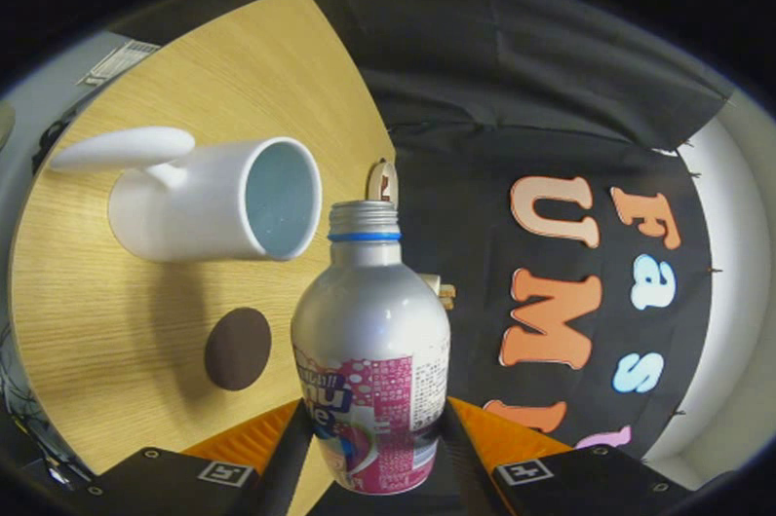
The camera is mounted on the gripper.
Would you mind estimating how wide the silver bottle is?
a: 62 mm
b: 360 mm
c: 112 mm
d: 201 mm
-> a
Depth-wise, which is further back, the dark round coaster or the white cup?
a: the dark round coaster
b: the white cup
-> a
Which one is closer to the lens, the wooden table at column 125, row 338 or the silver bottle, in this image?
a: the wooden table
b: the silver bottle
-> b
